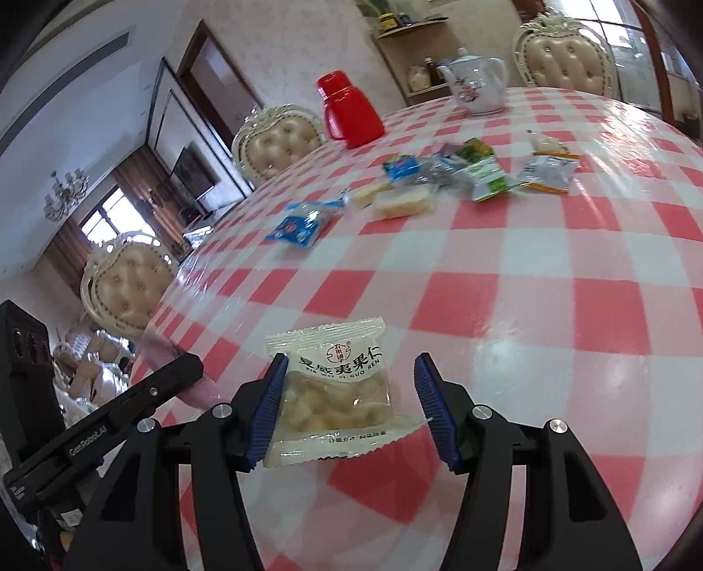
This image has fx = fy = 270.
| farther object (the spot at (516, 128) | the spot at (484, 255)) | The spot at (516, 128). |
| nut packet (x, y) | (334, 390) |
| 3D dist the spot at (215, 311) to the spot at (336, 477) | 0.299 m. |
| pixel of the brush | Brush not found. |
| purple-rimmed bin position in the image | Not visible. |
